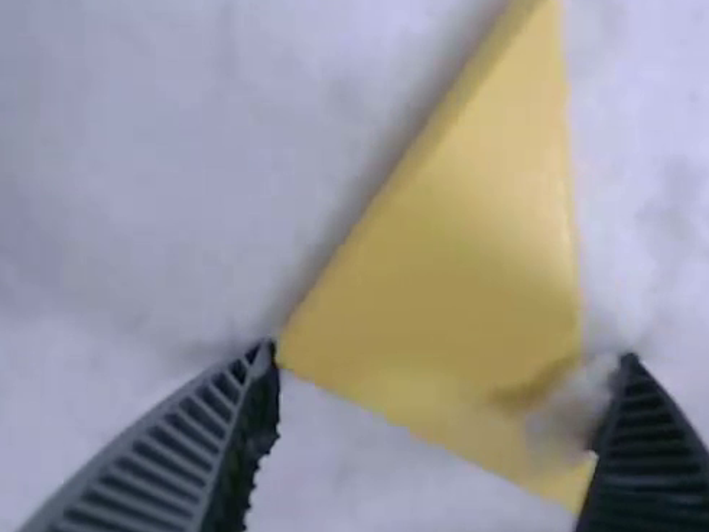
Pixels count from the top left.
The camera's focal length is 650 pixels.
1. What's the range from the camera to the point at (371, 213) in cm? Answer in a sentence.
Its depth is about 10.3cm.
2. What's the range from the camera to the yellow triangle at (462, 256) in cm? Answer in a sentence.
Its depth is about 10.3cm.
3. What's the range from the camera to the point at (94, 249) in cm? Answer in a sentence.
Its depth is about 10.6cm.
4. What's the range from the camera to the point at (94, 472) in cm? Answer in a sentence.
Its depth is about 8.9cm.
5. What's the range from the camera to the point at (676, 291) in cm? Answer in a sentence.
Its depth is about 11.1cm.
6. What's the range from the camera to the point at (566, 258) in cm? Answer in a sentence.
Its depth is about 10.4cm.
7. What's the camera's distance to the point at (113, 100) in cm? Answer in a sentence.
I'd estimate 9.4cm.
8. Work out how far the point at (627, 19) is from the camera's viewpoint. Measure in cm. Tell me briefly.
About 9.0cm.
